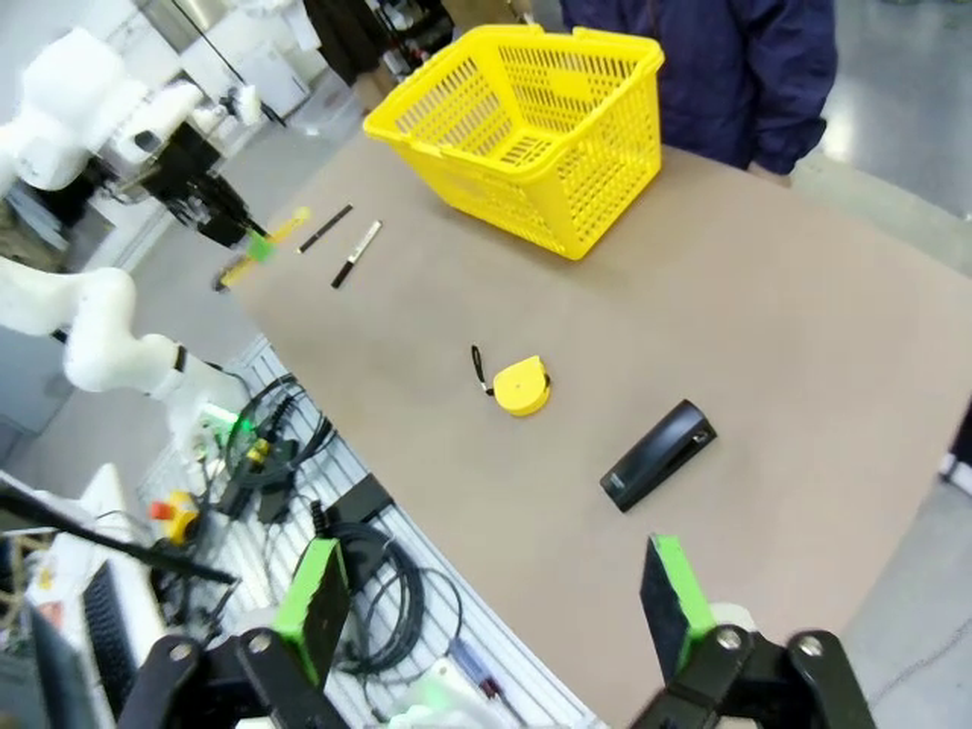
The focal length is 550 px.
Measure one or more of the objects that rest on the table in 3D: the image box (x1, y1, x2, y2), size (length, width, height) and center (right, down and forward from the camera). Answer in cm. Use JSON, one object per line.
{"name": "black stapler", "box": [600, 399, 717, 512], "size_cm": [11.1, 3.5, 5.1], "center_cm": [16.0, 8.9, 48.4]}
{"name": "yellow tape measure", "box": [471, 345, 551, 416], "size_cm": [8.3, 6.5, 2.4], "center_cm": [3.3, 2.7, 60.8]}

